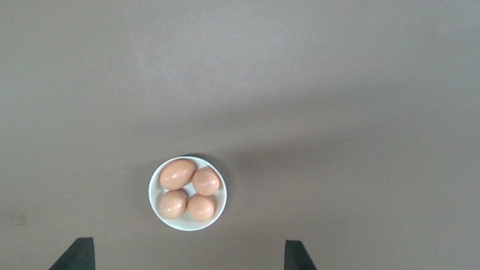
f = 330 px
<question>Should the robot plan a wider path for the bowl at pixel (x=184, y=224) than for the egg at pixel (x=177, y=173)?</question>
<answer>yes</answer>
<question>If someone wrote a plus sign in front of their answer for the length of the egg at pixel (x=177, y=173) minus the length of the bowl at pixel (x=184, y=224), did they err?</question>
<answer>yes</answer>
